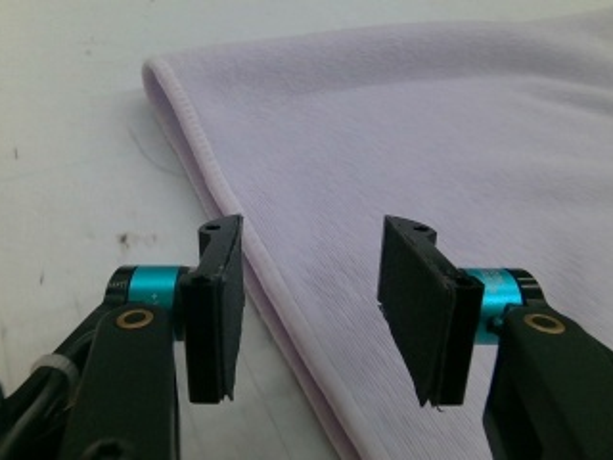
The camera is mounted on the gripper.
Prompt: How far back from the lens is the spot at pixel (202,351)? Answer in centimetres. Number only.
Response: 7.3

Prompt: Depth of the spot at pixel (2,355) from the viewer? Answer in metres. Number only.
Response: 0.106

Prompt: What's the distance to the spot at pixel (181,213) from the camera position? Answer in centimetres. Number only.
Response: 14.8

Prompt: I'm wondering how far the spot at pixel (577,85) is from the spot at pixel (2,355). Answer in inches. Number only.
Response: 12.3

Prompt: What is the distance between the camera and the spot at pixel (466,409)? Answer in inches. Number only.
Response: 4.4

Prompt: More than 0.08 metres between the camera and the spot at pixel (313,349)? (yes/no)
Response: yes

